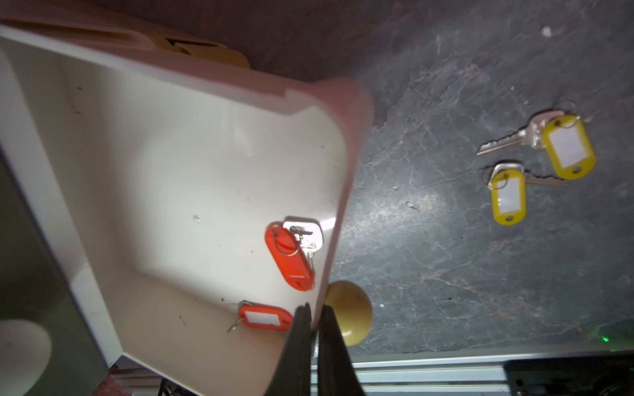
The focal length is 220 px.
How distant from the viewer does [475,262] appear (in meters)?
0.215

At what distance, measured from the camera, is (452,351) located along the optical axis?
0.262 m

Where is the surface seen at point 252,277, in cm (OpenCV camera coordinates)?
(-4.1, 5.3, 15.0)

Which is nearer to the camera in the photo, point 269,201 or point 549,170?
point 269,201

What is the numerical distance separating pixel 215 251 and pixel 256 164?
0.235 ft

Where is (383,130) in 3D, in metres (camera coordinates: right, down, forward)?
(0.060, -0.051, 0.191)

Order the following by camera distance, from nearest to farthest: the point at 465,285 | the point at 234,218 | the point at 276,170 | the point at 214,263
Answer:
the point at 276,170
the point at 234,218
the point at 214,263
the point at 465,285

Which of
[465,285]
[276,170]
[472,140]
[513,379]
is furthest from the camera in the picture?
[513,379]

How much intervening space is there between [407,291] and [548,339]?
0.488ft

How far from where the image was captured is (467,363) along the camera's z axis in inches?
10.38

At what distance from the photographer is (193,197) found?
0.132 meters

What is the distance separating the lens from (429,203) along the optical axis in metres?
0.204

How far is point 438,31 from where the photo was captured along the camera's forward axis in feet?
0.518

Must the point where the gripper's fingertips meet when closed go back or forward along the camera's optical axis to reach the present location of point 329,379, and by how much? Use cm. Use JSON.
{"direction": "back", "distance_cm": 3.5}

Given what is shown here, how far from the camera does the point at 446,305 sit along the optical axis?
0.240 meters

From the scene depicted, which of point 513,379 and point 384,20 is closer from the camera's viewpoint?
point 384,20

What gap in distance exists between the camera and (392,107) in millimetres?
183

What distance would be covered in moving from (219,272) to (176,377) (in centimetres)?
6.8

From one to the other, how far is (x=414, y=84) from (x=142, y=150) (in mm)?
190

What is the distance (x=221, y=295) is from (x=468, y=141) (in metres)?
0.224

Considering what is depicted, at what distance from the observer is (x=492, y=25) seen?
0.150 metres

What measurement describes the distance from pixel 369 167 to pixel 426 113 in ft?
0.199

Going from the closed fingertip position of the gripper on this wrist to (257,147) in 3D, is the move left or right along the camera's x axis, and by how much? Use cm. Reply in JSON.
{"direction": "left", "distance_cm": 2.7}

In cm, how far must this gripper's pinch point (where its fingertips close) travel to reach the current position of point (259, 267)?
6.1

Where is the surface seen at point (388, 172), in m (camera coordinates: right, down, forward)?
(0.069, -0.019, 0.203)

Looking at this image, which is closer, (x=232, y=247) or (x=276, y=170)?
(x=276, y=170)

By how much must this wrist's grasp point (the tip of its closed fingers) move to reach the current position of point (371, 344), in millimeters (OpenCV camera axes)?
(76, 134, 196)
